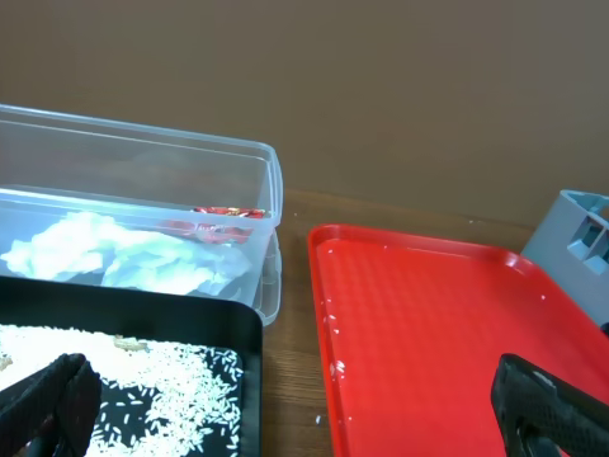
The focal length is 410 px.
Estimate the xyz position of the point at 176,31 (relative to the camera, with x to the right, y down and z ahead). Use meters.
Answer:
(-0.164, -0.253, 0.522)

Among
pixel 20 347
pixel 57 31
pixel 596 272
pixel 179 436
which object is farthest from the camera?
pixel 57 31

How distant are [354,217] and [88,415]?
0.51m

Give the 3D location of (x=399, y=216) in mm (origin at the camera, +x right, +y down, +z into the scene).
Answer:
(140, -18, 616)

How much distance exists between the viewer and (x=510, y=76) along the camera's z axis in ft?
1.85

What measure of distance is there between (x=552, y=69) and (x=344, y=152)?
0.30 metres

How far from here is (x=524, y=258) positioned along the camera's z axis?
0.54 meters

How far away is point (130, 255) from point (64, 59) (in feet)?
1.17

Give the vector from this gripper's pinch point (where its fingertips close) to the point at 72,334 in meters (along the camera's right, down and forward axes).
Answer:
(-0.171, 0.046, 0.209)

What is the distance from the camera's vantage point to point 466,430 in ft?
0.99

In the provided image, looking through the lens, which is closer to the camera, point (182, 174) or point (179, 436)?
point (179, 436)

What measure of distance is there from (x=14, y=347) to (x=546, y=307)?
0.51 m

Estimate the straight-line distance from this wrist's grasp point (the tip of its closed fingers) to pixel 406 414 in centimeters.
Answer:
24.5

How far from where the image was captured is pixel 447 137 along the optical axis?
605 millimetres

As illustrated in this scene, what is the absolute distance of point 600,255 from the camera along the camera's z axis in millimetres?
456

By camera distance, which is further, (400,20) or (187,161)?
(400,20)

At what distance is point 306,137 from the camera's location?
59.8 centimetres

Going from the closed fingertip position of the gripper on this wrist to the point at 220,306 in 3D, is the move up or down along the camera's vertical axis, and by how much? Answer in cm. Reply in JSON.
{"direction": "down", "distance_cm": 2.5}

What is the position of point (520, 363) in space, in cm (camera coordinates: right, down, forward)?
(4.5, 2.8, 8.6)

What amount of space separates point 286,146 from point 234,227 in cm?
31.3

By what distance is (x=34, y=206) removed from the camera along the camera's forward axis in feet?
0.90

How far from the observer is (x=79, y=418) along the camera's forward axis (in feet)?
0.28

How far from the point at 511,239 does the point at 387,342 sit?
359 mm

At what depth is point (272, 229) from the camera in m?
0.31

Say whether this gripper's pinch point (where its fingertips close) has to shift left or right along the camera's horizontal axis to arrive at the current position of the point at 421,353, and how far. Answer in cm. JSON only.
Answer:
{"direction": "right", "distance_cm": 10.6}

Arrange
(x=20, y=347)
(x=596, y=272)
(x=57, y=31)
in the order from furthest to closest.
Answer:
1. (x=57, y=31)
2. (x=596, y=272)
3. (x=20, y=347)

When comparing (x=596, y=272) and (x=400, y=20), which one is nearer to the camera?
(x=596, y=272)
